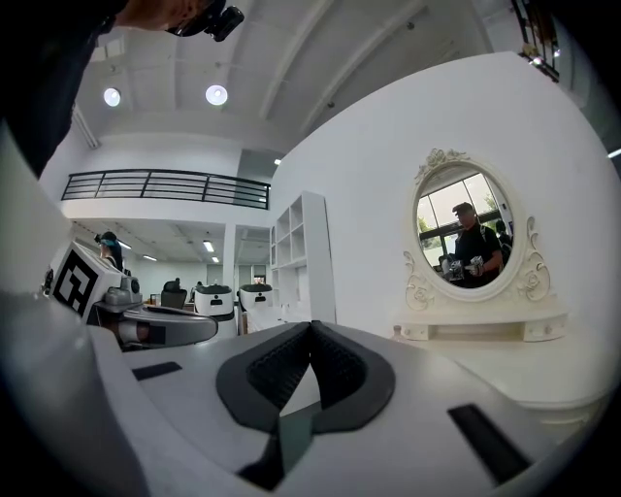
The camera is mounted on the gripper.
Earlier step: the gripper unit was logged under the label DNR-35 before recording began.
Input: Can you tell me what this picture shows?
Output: A fisheye view over a gripper's closed black jaws shows a bright white room with an ornate oval mirror reflecting a person in a cap, white shelves and a balcony with a black railing.
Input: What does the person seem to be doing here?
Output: Handling hand-held gripper devices
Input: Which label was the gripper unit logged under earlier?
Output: The gripper unit was logged under the label DNR-35.
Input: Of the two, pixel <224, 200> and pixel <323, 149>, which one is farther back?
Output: pixel <224, 200>
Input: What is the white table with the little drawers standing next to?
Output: It is standing next to a curved-topped white wall or partition.
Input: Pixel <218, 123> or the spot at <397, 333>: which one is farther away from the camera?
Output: pixel <218, 123>
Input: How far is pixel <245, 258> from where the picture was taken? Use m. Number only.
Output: 5.68
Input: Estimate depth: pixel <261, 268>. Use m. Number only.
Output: 6.69
